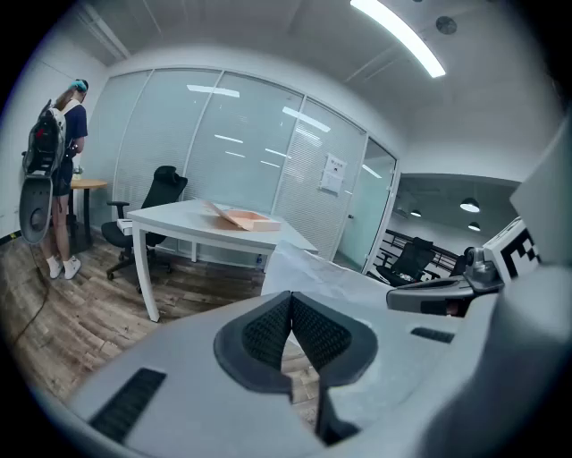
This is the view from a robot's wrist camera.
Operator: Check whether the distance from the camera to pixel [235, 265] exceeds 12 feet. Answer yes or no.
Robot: No.
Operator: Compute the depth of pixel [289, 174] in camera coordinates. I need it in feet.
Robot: ~5.1 feet.
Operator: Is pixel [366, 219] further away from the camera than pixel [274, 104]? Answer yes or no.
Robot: Yes.
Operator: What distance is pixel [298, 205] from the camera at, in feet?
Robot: ~5.5 feet.
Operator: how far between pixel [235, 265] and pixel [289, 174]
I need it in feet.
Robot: ~4.3 feet.
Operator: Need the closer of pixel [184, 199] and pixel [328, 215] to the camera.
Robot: Pixel [184, 199].
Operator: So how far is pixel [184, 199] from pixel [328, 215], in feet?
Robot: ~6.0 feet.
